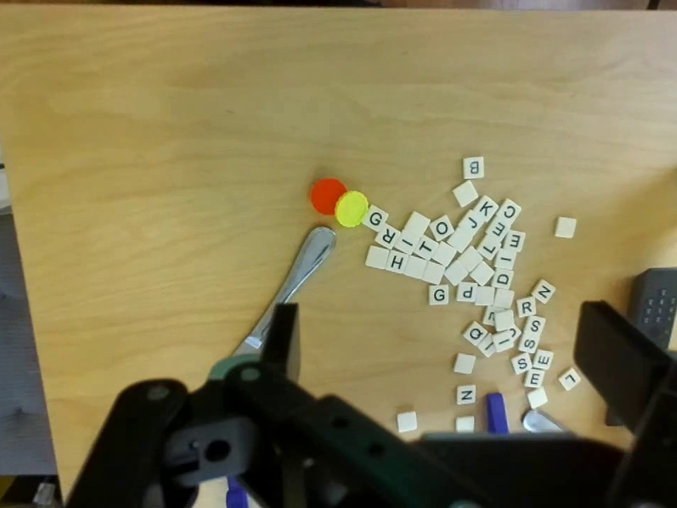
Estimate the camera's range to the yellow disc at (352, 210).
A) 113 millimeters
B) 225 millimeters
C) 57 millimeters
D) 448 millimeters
D)
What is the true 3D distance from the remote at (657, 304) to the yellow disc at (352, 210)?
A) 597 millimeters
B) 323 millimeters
B)
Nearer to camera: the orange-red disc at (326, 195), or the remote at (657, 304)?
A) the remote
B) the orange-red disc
B)
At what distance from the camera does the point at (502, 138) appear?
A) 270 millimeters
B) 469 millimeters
B)
